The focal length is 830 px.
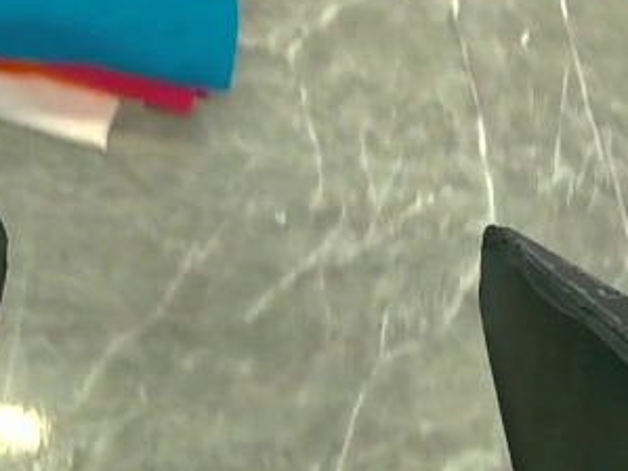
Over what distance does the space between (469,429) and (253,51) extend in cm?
26.6

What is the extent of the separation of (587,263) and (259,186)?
0.232 m

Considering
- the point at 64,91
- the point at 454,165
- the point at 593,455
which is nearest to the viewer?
the point at 593,455

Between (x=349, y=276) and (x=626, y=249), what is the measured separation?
21.3cm

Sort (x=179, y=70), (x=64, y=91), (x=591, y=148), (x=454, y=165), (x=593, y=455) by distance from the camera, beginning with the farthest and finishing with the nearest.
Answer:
(x=591, y=148)
(x=454, y=165)
(x=64, y=91)
(x=179, y=70)
(x=593, y=455)

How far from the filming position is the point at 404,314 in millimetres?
505

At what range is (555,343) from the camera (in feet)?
0.374

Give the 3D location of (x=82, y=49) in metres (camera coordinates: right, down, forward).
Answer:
(-0.116, -0.093, 0.401)

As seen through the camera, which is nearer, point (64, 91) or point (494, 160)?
point (64, 91)

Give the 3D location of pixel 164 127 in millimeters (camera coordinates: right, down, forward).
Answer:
(-89, -65, 486)

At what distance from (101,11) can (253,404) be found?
222 millimetres

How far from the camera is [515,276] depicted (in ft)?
0.430

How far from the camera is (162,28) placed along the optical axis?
40.8 centimetres

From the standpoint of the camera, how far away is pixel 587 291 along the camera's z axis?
11.3cm

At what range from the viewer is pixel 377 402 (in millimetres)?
480

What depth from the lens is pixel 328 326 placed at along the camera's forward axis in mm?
484

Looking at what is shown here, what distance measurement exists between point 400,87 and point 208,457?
0.272 meters

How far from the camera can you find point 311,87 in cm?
53.3

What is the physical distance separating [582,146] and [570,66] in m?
0.067

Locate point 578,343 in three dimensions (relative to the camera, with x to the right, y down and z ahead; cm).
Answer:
(3.3, 1.3, 10.5)

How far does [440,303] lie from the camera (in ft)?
1.690

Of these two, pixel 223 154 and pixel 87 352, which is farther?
pixel 223 154

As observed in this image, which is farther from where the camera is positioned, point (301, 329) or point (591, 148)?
point (591, 148)
